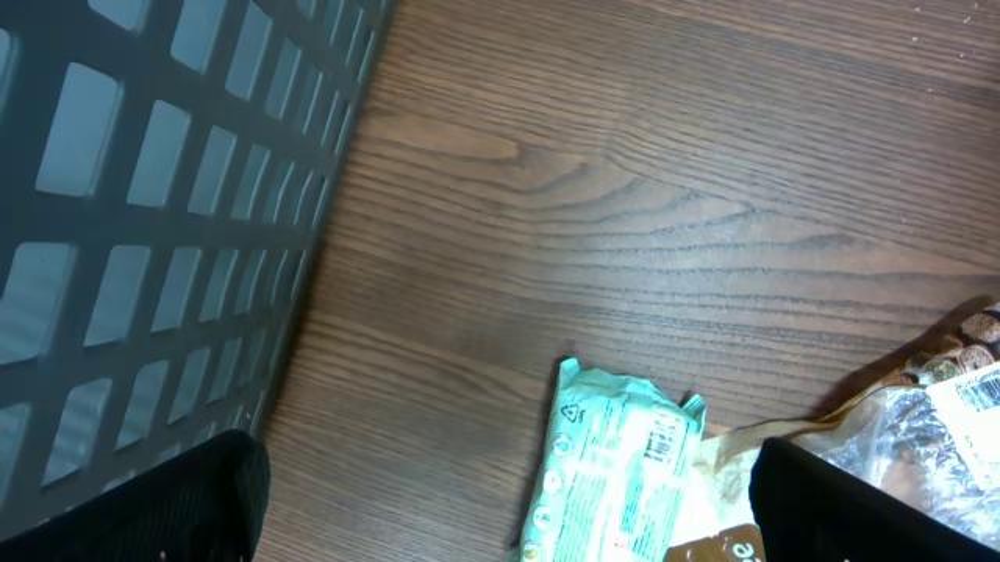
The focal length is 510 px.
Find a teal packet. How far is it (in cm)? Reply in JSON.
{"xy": [622, 437], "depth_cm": 25.7}
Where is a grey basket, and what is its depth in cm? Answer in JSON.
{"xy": [182, 102], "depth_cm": 13.0}
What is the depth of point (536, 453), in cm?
28.4
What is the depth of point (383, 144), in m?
0.286
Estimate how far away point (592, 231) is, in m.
0.279
